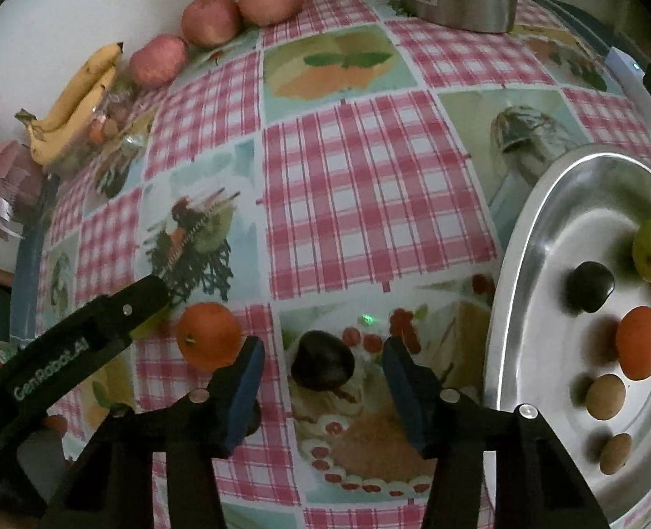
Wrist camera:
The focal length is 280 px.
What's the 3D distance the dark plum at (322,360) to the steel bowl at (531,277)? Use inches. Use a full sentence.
The dark plum at (322,360) and the steel bowl at (531,277) sit about 4.4 inches from each other.

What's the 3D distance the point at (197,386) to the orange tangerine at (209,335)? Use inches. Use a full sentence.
The point at (197,386) and the orange tangerine at (209,335) sit about 2.2 inches from each other.

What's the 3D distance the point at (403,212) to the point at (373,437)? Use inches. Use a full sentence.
The point at (403,212) and the point at (373,437) sit about 4.7 inches from each other.

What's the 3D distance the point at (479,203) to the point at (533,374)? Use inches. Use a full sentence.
The point at (479,203) and the point at (533,374) sit about 3.8 inches from each other.

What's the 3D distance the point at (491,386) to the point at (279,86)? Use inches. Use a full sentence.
The point at (491,386) and the point at (279,86) sit about 9.6 inches from each other.

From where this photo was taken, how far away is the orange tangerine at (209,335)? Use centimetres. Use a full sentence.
From where the picture was taken, the orange tangerine at (209,335) is about 12.6 centimetres away.

